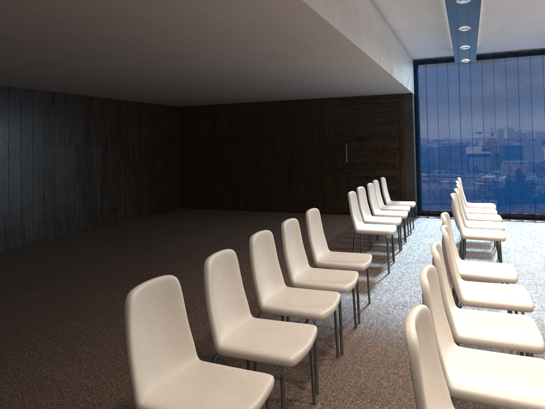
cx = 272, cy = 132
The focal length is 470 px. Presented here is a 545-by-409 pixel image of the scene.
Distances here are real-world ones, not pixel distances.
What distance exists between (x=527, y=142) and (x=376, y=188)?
3.33m

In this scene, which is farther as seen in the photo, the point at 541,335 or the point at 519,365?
the point at 541,335

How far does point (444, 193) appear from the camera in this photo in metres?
9.18

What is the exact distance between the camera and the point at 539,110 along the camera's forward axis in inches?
338

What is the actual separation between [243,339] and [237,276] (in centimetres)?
37

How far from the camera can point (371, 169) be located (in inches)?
376

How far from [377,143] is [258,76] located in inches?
153

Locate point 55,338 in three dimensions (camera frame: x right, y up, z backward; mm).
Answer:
(-1721, -1634, -3702)

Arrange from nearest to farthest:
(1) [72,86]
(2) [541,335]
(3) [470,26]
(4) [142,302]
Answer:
(4) [142,302] → (2) [541,335] → (3) [470,26] → (1) [72,86]

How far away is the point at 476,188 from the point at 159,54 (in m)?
6.81

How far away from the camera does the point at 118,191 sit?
927 cm

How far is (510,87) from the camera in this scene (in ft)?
28.7

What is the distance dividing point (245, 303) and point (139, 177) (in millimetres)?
7565

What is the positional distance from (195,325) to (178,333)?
184cm

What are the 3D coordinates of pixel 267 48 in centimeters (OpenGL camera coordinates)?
(-5, 84, -464)

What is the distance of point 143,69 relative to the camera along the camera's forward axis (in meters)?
5.77

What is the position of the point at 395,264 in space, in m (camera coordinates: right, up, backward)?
(1.51, -1.62, -5.72)

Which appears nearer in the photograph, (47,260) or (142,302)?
(142,302)

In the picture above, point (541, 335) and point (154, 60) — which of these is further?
point (154, 60)

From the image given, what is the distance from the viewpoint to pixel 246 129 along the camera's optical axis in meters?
10.6

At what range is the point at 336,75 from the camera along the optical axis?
6.66 m

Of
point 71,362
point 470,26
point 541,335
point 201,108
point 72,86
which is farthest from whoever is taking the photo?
point 201,108

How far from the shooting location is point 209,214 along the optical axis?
10121mm
